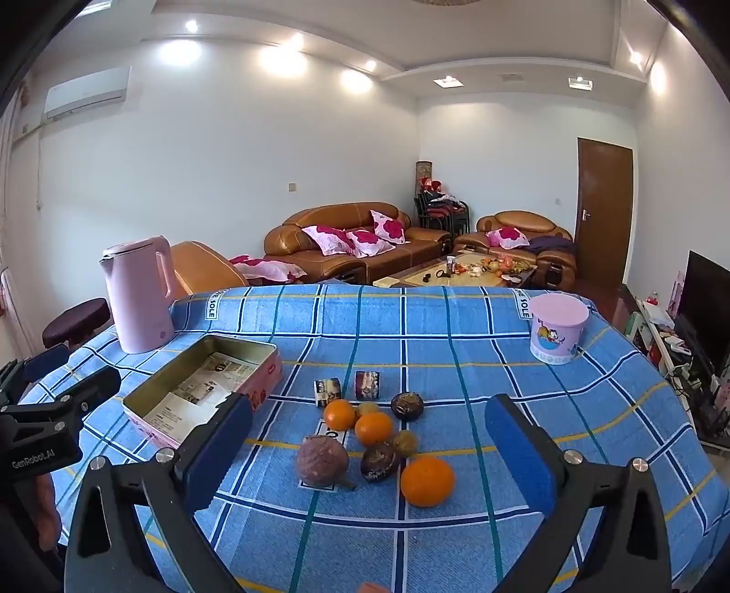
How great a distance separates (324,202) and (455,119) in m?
2.680

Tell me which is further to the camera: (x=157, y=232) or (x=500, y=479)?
(x=157, y=232)

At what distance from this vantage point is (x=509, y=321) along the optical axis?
461 mm

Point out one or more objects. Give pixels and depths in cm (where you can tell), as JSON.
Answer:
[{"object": "pink cup", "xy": [557, 333], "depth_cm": 34.8}, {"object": "wrinkled purple passion fruit", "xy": [321, 461], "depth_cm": 20.7}, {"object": "TV", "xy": [705, 301]}]

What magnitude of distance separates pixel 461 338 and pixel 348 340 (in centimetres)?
19.3

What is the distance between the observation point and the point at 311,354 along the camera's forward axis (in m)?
0.435

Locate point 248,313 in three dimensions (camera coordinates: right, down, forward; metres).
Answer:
(-0.233, -0.001, 0.512)

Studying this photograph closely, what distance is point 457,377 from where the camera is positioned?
36.7 cm

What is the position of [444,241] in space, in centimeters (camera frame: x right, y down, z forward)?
(96.8, -92.5, 339.0)

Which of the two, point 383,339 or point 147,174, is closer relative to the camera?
point 383,339

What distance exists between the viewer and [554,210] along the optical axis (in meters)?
3.144

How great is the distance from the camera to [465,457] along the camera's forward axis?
0.245 meters

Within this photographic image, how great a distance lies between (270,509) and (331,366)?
0.234 m

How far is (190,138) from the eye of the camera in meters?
1.667

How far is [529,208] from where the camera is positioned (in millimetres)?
3361

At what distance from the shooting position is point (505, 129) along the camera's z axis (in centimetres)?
313.2

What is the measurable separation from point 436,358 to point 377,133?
389.1 centimetres

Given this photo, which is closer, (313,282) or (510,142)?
(313,282)
